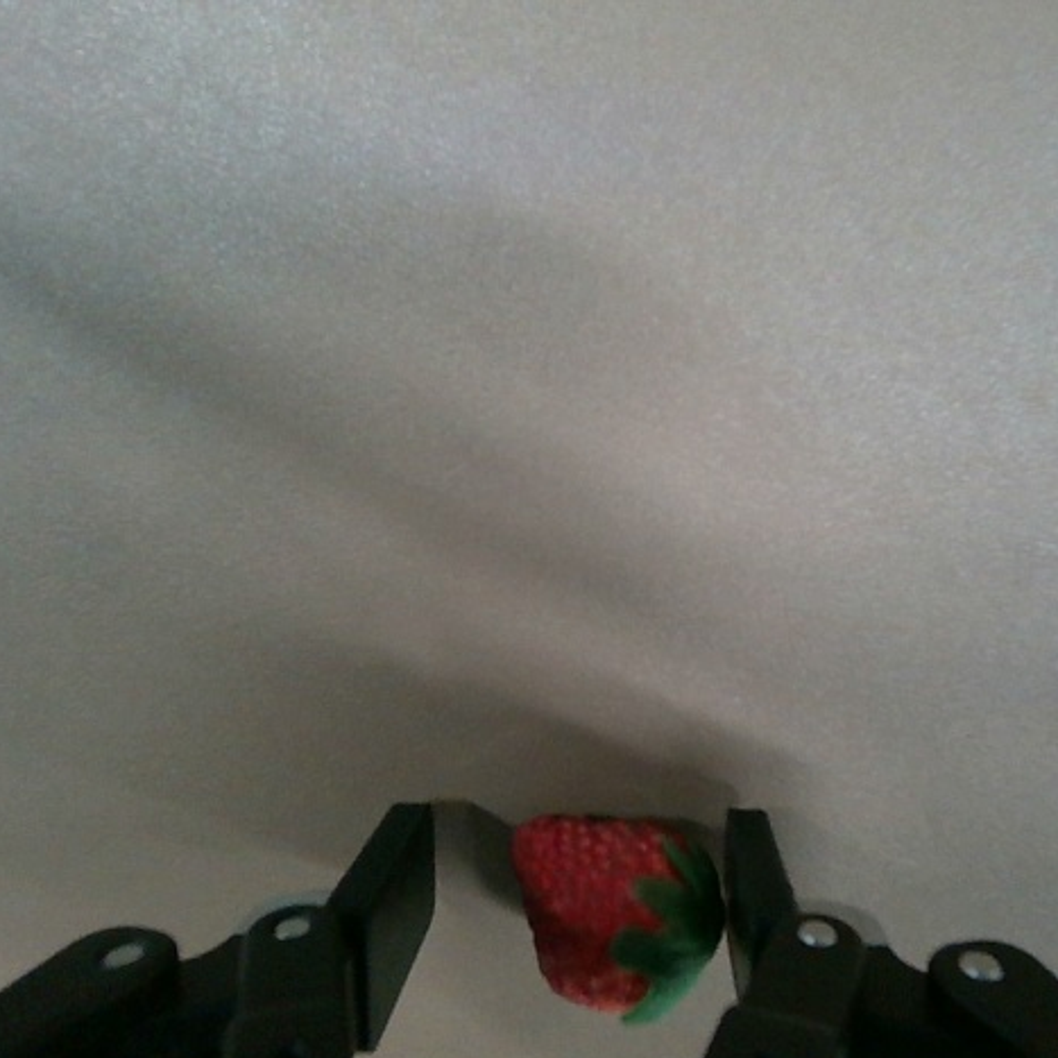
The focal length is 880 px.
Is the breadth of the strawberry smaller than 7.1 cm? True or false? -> true
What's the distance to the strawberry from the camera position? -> 13.7 cm
